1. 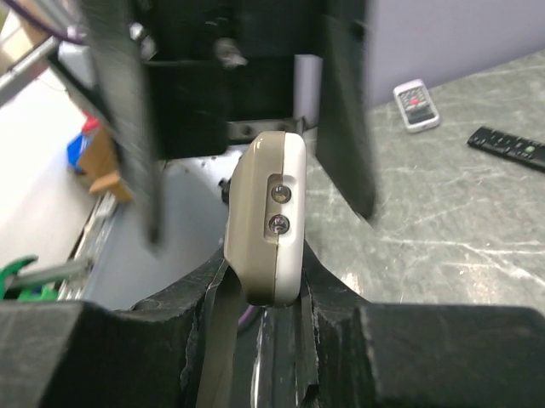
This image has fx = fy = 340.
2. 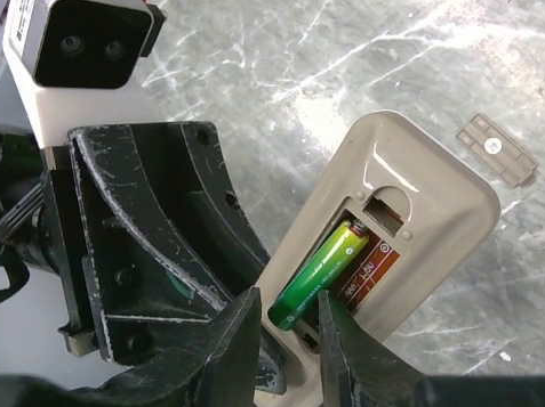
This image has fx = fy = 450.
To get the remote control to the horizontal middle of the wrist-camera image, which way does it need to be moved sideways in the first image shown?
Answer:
left
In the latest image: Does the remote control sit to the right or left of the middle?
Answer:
right
